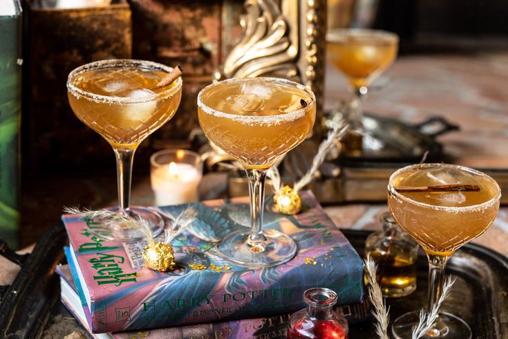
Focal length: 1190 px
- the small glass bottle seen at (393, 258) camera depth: 41.3 inches
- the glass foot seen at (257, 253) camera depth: 38.6 inches
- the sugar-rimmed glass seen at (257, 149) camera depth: 36.8 inches
